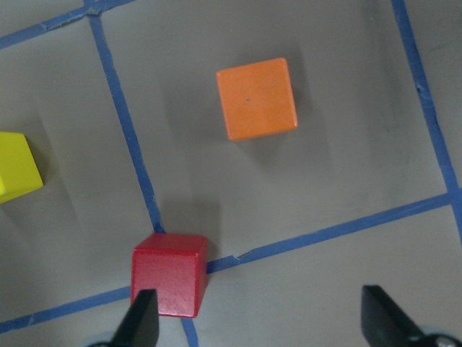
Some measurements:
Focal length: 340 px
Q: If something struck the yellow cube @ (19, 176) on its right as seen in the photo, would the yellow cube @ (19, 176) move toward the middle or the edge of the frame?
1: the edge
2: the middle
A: 1
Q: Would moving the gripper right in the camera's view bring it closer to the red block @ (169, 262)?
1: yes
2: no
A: 2
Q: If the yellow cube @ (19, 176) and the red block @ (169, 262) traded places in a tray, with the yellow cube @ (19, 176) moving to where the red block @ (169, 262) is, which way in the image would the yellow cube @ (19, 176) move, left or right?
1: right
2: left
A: 1
